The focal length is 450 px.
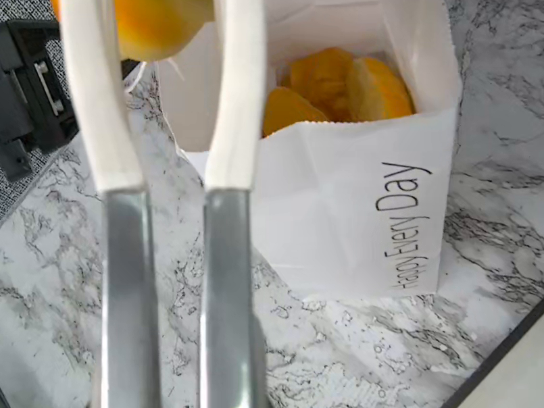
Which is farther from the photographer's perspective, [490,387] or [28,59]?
[490,387]

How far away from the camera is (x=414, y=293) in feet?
1.34

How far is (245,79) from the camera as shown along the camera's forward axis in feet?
0.24

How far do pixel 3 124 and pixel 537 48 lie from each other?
1.582ft

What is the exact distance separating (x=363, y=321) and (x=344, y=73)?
0.21m

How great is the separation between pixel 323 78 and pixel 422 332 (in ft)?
0.74

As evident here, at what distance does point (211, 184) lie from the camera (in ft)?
0.23

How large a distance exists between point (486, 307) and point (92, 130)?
1.313 feet

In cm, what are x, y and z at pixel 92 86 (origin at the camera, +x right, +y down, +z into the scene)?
(-2.9, -1.7, 6.7)

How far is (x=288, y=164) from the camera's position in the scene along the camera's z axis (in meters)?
0.22

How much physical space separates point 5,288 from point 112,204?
56.2 cm

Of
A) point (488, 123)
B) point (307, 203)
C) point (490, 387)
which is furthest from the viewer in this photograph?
point (488, 123)

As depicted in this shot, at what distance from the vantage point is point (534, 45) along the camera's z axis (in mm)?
479

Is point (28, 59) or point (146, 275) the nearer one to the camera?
point (146, 275)

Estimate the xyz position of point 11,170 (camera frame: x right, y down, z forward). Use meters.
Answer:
(-0.132, -0.015, 0.209)

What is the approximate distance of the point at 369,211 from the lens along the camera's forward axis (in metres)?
0.26

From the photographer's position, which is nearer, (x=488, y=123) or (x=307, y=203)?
(x=307, y=203)

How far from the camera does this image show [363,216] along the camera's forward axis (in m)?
0.26

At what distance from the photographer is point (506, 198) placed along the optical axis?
0.43 metres

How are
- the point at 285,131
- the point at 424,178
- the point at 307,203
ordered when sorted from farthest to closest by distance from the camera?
the point at 307,203
the point at 424,178
the point at 285,131

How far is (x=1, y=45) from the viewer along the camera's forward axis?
0.585 ft

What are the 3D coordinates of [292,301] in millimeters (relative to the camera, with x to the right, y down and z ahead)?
(14, 83, 443)

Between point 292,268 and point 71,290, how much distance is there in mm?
300
